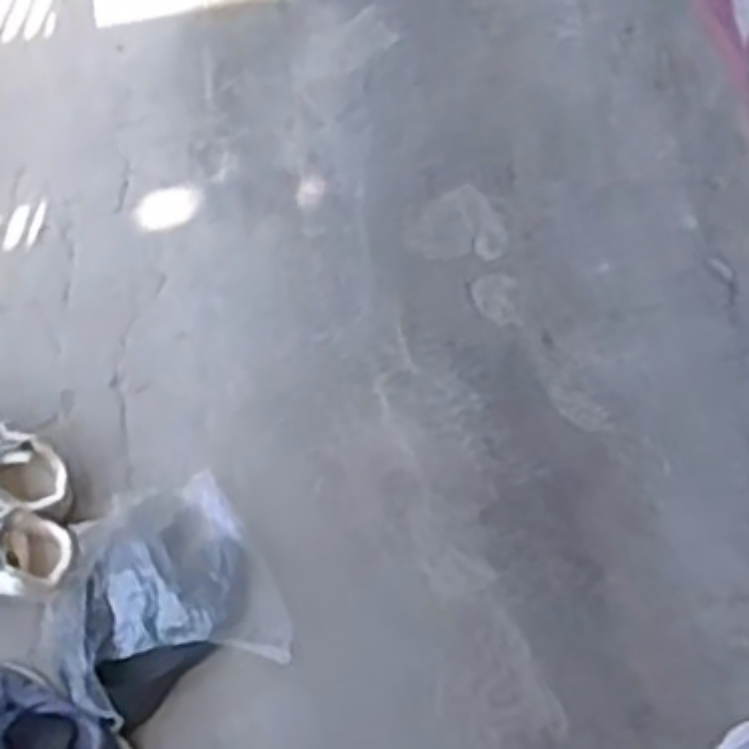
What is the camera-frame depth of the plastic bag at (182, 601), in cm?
155.6
